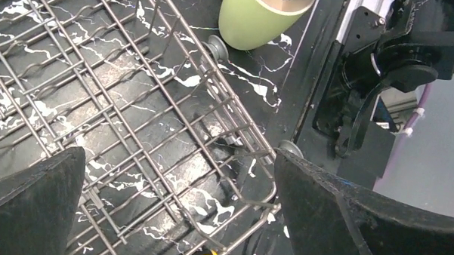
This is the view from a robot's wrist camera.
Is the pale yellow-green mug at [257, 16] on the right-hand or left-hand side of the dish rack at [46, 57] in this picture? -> Right
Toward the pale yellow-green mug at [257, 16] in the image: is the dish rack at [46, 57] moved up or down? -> Up
